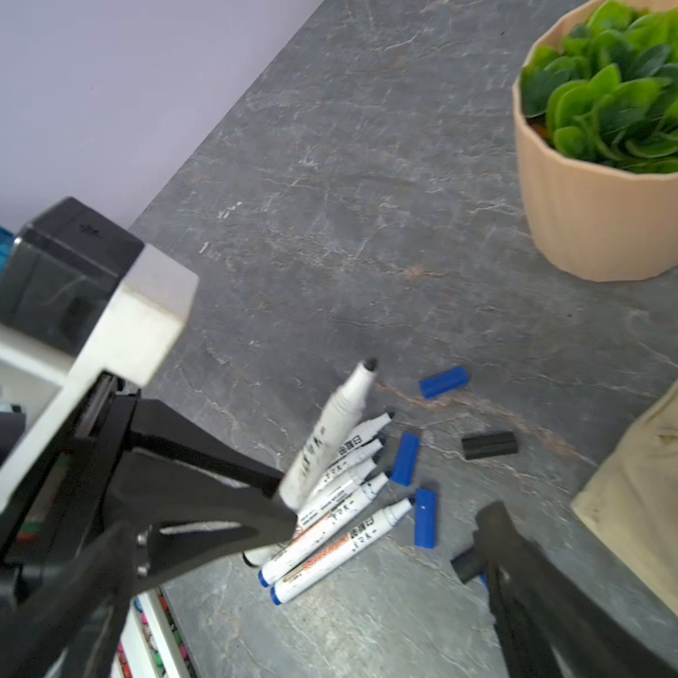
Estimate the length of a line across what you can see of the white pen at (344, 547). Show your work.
Physical span ≈ 12.2 cm
Edge pixels: (272, 599), (412, 500)
Apparent span = √((412 − 272)² + (599 − 500)²) = 171 px
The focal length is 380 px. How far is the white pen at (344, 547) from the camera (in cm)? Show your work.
Distance = focal length × physical span ÷ apparent span = 380 × 12.2 ÷ 171 = 27.1 cm
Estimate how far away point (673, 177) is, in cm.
16.8
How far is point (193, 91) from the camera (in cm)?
55.7
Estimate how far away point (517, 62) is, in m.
0.38
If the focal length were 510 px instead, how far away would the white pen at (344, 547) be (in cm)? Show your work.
Distance = focal length × physical span ÷ apparent span = 510 × 12.2 ÷ 171 = 36.4 cm
